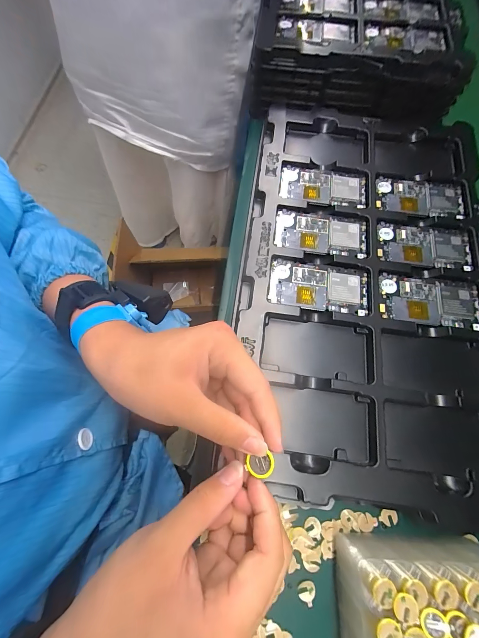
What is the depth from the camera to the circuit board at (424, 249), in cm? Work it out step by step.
Edges: (377, 241), (470, 251)
Physical size across the line of sight ~ 13.1 cm
Apparent size = sqrt((470 - 377)**2 + (251 - 241)**2) = 94 px
Focal length ~ 280 px
Distance = focal length * physical size / apparent size = 280 * 13.1 / 94 = 39.0 cm
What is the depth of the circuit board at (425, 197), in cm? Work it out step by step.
Edges: (375, 192), (463, 203)
Physical size across the line of sight ~ 13.1 cm
Apparent size = sqrt((463 - 375)**2 + (203 - 192)**2) = 89 px
Distance = focal length * physical size / apparent size = 280 * 13.1 / 89 = 41.2 cm
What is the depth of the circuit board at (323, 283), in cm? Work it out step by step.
Edges: (269, 279), (367, 295)
Physical size across the line of sight ~ 12.9 cm
Apparent size = sqrt((367 - 269)**2 + (295 - 279)**2) = 99 px
Distance = focal length * physical size / apparent size = 280 * 12.9 / 99 = 36.5 cm
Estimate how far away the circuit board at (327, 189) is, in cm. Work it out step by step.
Edges: (280, 180), (365, 193)
Physical size across the line of sight ~ 13.0 cm
Apparent size = sqrt((365 - 280)**2 + (193 - 180)**2) = 86 px
Distance = focal length * physical size / apparent size = 280 * 13.0 / 86 = 42.3 cm
